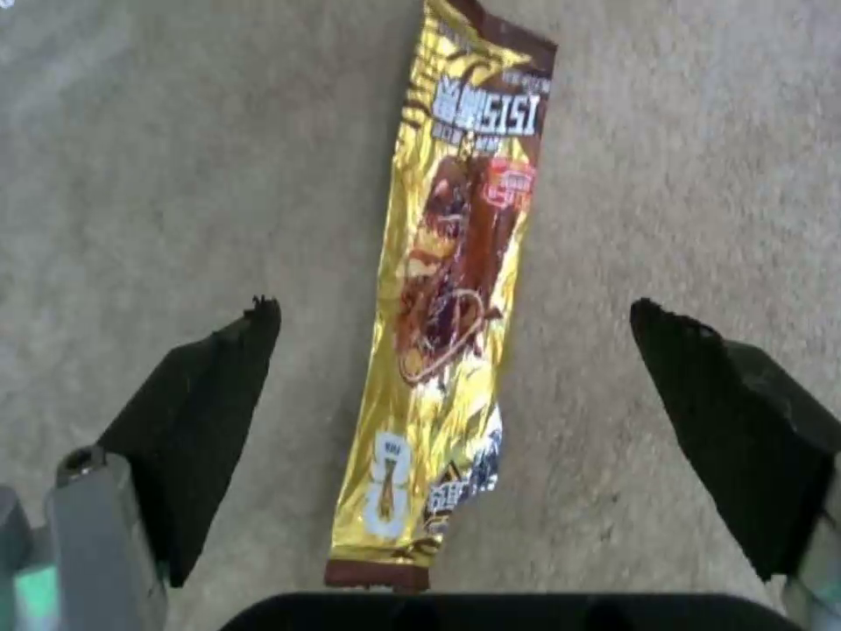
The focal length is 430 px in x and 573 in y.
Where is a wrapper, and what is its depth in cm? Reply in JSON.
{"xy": [425, 452], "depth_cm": 18.4}
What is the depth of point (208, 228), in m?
0.203
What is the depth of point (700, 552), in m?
0.223
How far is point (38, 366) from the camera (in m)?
0.188
